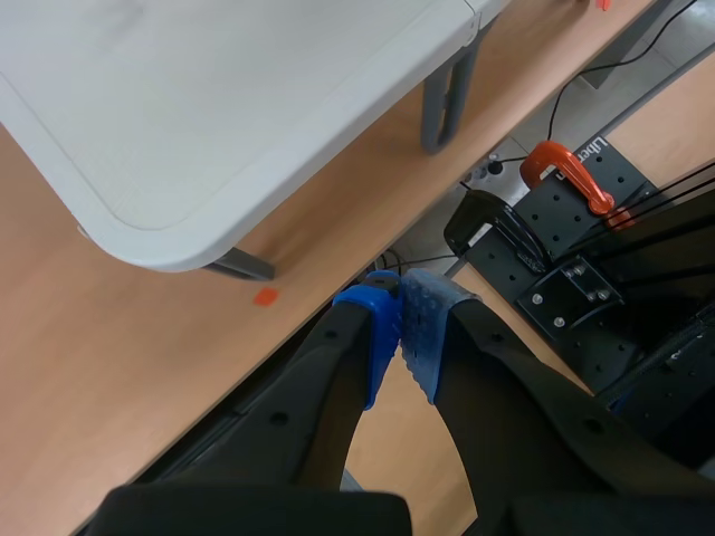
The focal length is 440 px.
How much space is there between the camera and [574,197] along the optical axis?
44.9 cm

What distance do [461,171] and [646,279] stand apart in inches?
8.74

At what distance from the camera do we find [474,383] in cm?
9.3

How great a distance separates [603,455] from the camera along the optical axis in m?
0.061

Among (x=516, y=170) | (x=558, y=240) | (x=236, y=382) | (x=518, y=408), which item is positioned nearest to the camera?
(x=518, y=408)

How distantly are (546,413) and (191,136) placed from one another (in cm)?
26.3

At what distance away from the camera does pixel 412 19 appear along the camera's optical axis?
0.268 metres

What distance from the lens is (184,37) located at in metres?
0.275

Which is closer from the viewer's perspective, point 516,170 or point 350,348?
point 350,348

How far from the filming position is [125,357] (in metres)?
0.496

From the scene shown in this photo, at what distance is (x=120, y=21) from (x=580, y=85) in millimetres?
1319

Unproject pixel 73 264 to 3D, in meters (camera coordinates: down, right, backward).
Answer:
(-0.015, -0.342, -0.517)

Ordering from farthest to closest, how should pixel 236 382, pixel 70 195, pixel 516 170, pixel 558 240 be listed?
pixel 516 170, pixel 236 382, pixel 558 240, pixel 70 195

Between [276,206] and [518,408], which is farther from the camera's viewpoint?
[276,206]

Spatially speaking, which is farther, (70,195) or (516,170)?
(516,170)

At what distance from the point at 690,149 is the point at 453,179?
0.798 feet

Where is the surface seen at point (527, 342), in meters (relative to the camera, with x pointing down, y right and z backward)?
(0.066, 0.167, -0.441)

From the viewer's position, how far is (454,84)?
1.216 ft

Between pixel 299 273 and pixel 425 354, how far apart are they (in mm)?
381

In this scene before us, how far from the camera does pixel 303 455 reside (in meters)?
0.064

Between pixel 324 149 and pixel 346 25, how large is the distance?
77mm

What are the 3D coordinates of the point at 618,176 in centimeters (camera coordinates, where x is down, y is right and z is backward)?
(-10.3, 26.4, -44.9)

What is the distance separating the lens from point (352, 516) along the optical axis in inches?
1.79
